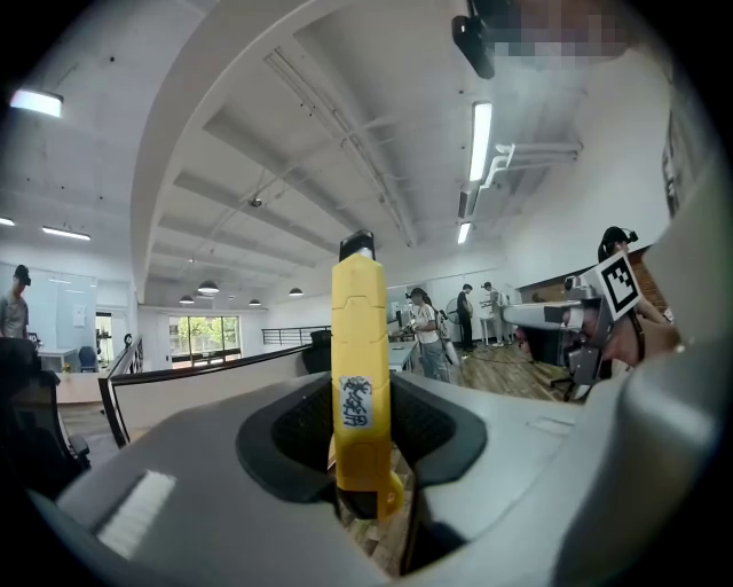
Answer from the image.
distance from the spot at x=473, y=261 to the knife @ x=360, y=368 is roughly 632 cm
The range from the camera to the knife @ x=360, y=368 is 9 cm.
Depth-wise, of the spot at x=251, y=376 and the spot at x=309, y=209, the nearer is the spot at x=251, y=376.
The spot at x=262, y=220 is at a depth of 365 cm.
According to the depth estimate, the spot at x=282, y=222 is 416 cm from the camera.
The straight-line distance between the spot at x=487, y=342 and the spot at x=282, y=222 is 662 cm.
